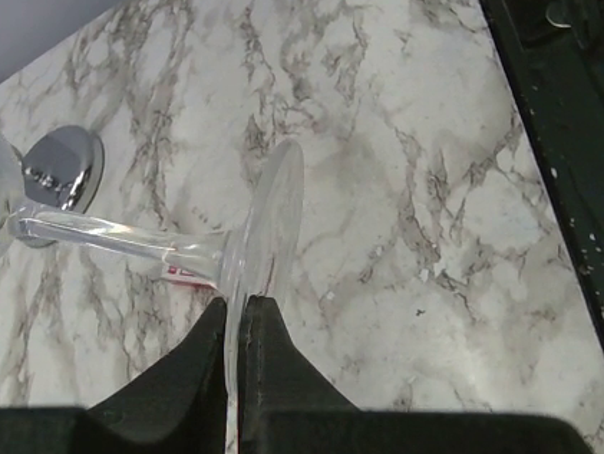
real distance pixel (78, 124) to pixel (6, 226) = 55.9 cm
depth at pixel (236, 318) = 12.4 cm
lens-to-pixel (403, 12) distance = 47.0 cm
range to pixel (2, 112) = 78.7 cm
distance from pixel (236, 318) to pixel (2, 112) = 80.5 cm
